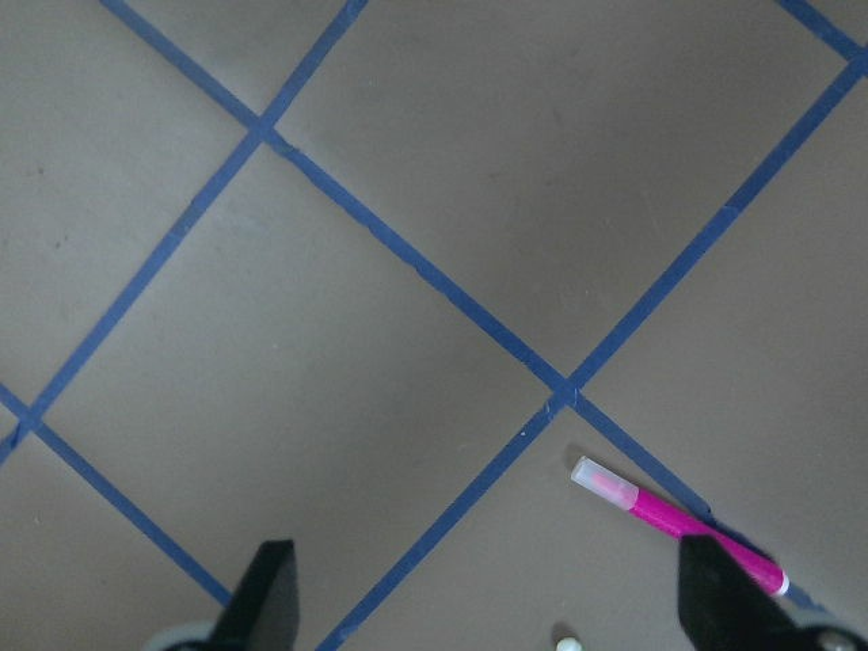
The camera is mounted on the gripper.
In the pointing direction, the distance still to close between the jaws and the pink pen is 19cm.
